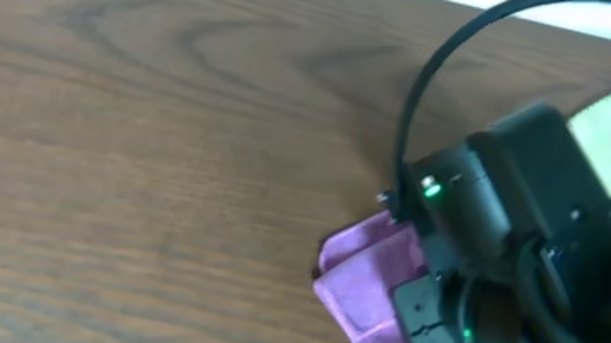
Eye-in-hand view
Prompt: Distance from camera: which is greater, point column 350, row 22 or point column 455, row 192?
Response: point column 350, row 22

Prompt: What's the depth of point column 577, row 177 in this frame in m? Just the number.
Response: 0.226

Prompt: How much further from the camera does point column 341, row 299 appear to be than point column 610, row 313 in m? Just the number.
Response: 0.238

Prompt: Can you tell how far point column 131, row 55 is from the camera in m? Just the number.
Response: 0.452

Prompt: How far off is point column 253, row 65 from whoever took this picture in m? Just the number.
Response: 0.484

Prompt: Roughly how far is point column 350, row 22 from point column 341, row 299 in the actual scene in m? Just the number.
Response: 0.259

Prompt: Find the real distance, not the image one, between point column 253, row 65 and point column 131, row 55. Answer in m. Just the number.
Response: 0.102

